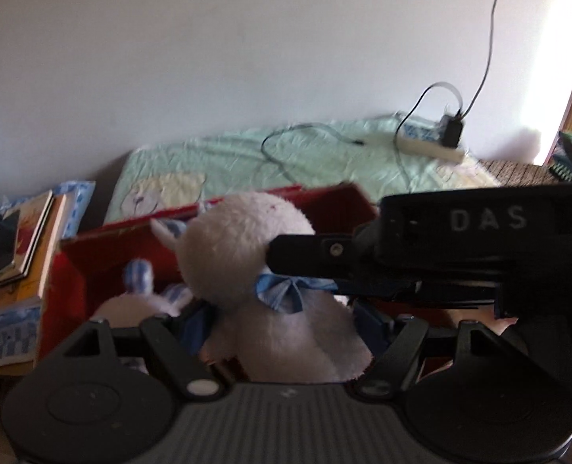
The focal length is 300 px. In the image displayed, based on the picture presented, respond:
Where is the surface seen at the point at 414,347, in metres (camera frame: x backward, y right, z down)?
(-0.077, 0.038, 0.035)

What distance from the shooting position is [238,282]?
12.2 cm

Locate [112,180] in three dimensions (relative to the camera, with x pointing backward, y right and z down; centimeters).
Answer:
(-61.7, -41.8, -12.5)

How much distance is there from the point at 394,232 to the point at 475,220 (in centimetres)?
2.2

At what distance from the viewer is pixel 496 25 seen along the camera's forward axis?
0.519 m

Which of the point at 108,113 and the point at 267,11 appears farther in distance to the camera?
the point at 108,113

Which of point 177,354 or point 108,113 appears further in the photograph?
point 108,113

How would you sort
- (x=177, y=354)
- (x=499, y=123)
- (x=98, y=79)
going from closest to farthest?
(x=177, y=354) < (x=98, y=79) < (x=499, y=123)

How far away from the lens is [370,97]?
2.103ft

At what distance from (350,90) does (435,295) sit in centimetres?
61.2

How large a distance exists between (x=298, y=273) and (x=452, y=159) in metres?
0.586

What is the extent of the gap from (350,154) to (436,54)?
0.392m

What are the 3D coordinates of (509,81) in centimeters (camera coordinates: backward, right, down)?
(-66.0, 72.3, -49.0)

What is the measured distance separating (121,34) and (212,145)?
31.2cm

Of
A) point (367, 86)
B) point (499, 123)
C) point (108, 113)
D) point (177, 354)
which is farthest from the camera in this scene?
point (499, 123)

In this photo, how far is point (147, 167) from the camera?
531 mm

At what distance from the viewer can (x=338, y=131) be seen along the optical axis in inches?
24.64

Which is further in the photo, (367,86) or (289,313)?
(367,86)

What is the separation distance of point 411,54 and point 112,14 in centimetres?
66.5

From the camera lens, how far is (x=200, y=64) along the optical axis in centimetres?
50.3

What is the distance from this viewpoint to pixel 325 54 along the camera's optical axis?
54.6 centimetres

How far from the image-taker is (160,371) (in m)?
0.071

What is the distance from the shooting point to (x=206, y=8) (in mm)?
423
